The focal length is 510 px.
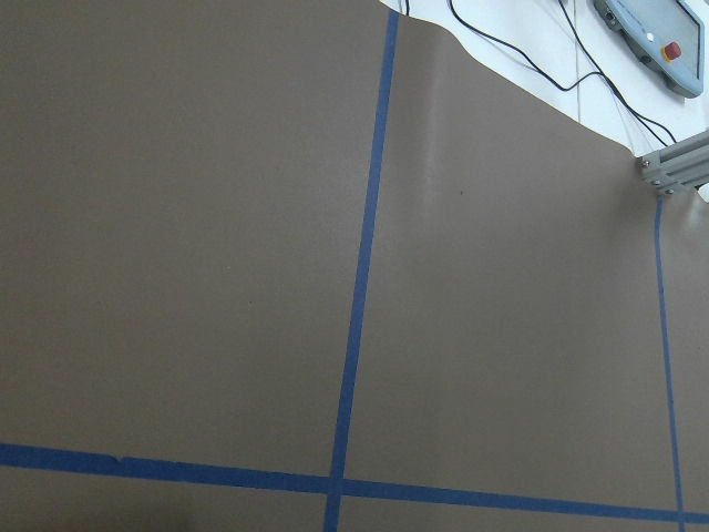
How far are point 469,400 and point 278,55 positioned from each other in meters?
0.30

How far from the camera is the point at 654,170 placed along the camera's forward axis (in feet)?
2.00

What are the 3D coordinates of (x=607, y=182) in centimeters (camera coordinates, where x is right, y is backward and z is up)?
(28.6, -58.0, 9.7)

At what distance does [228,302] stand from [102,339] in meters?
0.07

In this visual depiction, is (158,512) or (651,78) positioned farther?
(651,78)

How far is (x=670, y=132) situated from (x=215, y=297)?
3.088 feet

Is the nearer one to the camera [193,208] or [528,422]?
[193,208]

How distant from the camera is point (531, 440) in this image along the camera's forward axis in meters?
0.43

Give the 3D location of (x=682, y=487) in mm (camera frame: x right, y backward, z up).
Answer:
(339, -527, -226)

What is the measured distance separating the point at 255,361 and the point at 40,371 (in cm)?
11.6

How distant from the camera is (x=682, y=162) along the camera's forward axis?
0.58m

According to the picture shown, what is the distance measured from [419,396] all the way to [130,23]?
0.32 metres

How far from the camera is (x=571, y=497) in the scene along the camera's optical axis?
1.443 ft

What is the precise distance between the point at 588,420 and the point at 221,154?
396 millimetres

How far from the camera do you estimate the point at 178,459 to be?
11.32 inches

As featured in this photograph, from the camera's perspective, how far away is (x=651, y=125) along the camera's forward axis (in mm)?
899

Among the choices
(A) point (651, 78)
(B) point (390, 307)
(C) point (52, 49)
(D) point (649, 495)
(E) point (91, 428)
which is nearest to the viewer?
(E) point (91, 428)

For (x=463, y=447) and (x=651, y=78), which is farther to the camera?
(x=651, y=78)

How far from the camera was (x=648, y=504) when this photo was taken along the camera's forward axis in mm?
492

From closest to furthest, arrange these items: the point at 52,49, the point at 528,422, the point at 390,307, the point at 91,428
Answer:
the point at 91,428, the point at 52,49, the point at 390,307, the point at 528,422

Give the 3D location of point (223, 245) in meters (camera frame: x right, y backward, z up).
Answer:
(-0.084, -0.329, 0.015)

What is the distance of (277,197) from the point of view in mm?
358

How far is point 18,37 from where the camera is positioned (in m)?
0.29
